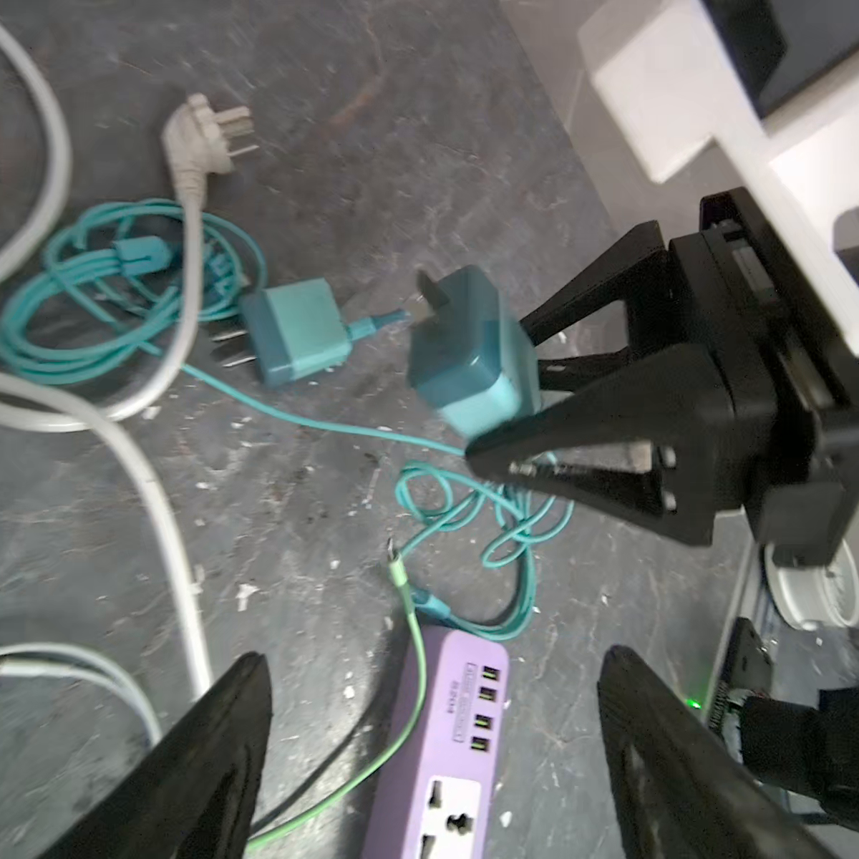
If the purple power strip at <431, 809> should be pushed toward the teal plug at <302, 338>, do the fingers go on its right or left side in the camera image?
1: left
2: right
2: right
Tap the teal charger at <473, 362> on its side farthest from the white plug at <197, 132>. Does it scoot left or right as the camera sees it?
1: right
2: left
2: left
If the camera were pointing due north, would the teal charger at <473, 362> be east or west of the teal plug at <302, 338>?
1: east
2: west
1: east
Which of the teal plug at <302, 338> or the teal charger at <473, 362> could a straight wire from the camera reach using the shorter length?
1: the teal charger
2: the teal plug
1: the teal charger
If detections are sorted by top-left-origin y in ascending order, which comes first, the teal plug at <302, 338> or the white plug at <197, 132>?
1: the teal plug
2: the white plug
2: the white plug
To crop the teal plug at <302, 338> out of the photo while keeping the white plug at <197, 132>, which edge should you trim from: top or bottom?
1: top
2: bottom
2: bottom
